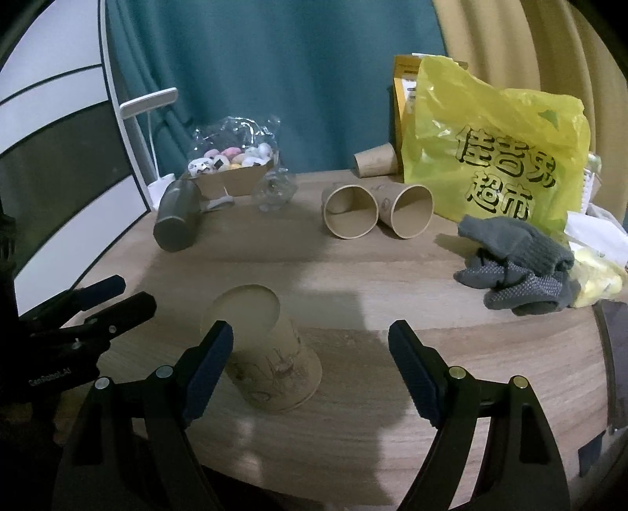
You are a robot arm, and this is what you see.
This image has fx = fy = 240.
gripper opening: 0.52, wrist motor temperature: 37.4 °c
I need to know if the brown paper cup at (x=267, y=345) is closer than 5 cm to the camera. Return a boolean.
False
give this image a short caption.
robot grippers over a wooden table with paper cups and a yellow bag.
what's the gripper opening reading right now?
it's 0.52
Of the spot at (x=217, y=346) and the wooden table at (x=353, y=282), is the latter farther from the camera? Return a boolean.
True
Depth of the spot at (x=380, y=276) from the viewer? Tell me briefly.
25.6 cm.
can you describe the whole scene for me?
a pale wood tabletop holds several brown paper cups, a dark grey cylinder, a small box of pastel round things in clear wrap, and a yellow bag with dark writing beside some grey gloves. black gripper jaws come in from the bottom, with another black gripper at the left. teal and beige curtains hang behind the table.
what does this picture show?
a robot gripper is reaching over a light wooden table with paper cups, a yellow plastic bag, grey gloves and a few other things on it.
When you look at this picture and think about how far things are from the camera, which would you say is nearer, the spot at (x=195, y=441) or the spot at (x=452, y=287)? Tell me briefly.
The spot at (x=195, y=441).
